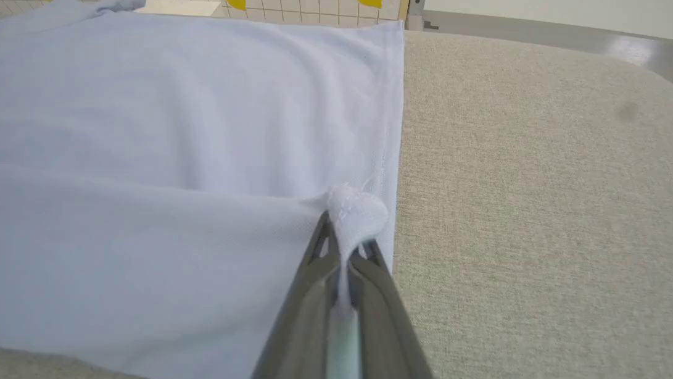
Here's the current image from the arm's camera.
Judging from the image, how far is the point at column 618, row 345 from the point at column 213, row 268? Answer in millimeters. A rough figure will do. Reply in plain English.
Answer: Best guess: 202 mm.
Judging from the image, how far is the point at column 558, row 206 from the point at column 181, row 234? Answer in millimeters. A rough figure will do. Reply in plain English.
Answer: Best guess: 218 mm.
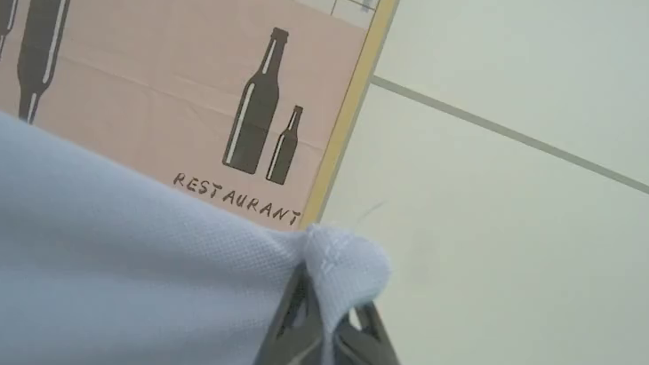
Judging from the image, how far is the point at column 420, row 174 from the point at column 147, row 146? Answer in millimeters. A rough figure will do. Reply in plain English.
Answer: Best guess: 439 mm.
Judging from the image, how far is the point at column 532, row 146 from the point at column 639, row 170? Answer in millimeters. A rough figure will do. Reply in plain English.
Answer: Best guess: 206 mm.
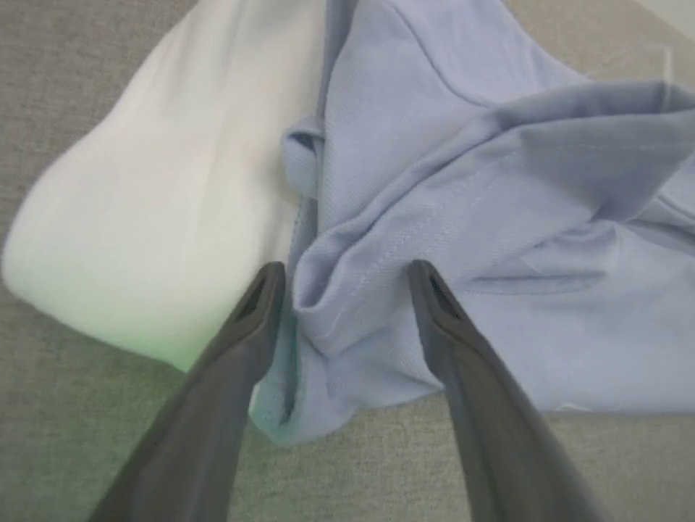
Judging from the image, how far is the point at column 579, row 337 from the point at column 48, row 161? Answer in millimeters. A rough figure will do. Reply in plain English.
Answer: Best guess: 217 mm.
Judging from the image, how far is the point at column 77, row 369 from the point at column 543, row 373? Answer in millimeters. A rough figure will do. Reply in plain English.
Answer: Best guess: 168 mm.
